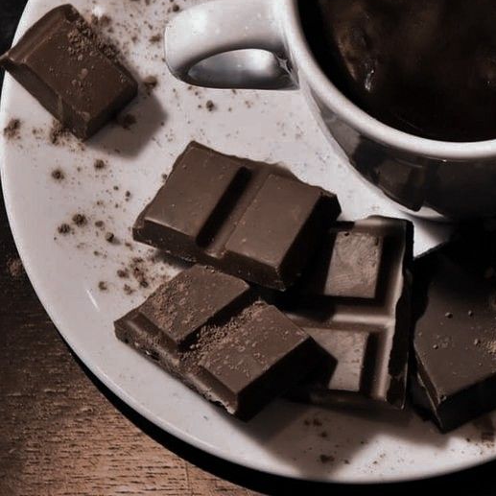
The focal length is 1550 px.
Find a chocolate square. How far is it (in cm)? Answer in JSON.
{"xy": [221, 341], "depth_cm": 30.3}
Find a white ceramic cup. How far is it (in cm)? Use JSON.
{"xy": [367, 139], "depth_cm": 26.9}
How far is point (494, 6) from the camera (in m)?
0.27
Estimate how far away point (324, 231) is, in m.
0.31
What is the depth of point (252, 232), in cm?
30.5
